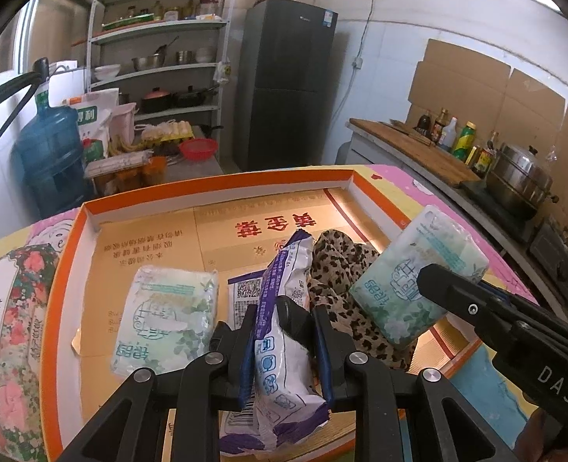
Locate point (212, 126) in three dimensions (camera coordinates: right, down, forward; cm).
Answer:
(-56.7, -83.6, 174.0)

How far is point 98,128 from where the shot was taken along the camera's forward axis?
31.28 inches

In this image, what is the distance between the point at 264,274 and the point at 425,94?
151.7 centimetres

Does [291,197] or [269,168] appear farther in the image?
[269,168]

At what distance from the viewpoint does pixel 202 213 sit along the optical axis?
8.64 inches

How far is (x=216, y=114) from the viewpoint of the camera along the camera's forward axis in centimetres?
165.7

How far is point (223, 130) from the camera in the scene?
197.2cm

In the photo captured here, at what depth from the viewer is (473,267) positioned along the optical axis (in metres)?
0.096

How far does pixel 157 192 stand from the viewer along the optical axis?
201 mm

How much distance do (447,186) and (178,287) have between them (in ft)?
2.662

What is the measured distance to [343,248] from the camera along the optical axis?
166 mm

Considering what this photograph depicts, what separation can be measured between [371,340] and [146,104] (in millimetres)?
1909

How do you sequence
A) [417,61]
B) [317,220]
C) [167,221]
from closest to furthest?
1. [167,221]
2. [317,220]
3. [417,61]

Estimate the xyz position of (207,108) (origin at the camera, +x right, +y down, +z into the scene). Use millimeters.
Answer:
(-577, -927, 1587)

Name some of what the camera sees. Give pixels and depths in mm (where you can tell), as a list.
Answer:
- orange-rimmed cardboard box lid (215,182): 223 mm
- leopard-print cloth (352,295): 140 mm
- flat white packet (244,295): 126 mm
- floral pack (12,334)

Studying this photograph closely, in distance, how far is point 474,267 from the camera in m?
0.095

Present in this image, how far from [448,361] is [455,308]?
0.081 meters

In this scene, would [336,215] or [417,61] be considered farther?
[417,61]
